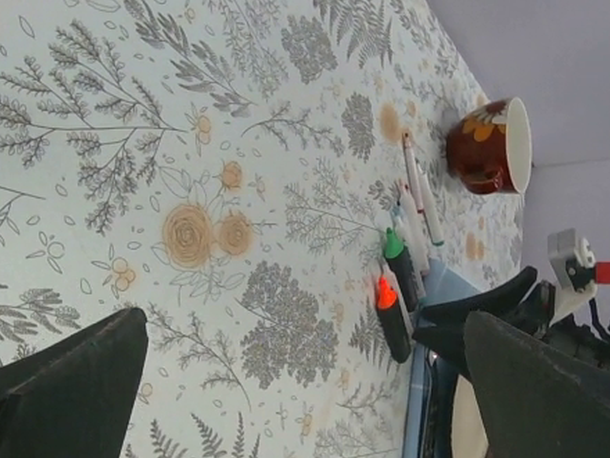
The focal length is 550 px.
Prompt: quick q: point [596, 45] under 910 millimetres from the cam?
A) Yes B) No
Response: A

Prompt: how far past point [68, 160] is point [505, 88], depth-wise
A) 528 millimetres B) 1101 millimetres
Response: A

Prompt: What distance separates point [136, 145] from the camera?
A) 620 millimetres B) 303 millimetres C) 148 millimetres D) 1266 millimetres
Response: B

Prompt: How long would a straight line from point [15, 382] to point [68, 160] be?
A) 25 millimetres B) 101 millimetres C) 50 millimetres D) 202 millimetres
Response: D

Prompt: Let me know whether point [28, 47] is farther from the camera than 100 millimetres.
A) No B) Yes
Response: B

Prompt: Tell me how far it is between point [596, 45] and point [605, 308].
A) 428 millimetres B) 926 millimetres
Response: A

